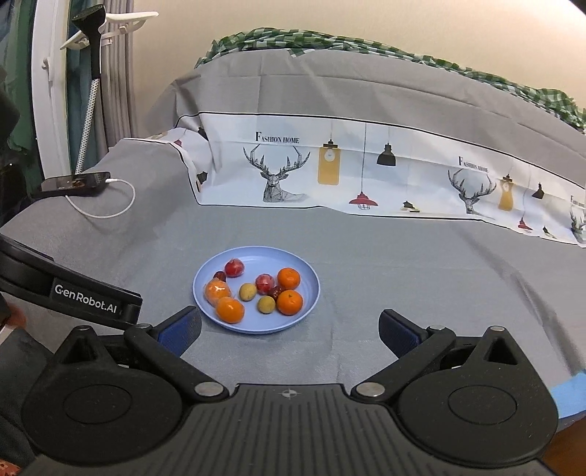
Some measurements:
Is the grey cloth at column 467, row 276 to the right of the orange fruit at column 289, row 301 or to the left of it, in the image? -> Right
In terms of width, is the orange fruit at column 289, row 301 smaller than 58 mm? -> Yes
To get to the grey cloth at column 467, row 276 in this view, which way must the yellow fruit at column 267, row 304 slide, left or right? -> Right
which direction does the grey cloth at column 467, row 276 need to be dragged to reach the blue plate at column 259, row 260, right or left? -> Left
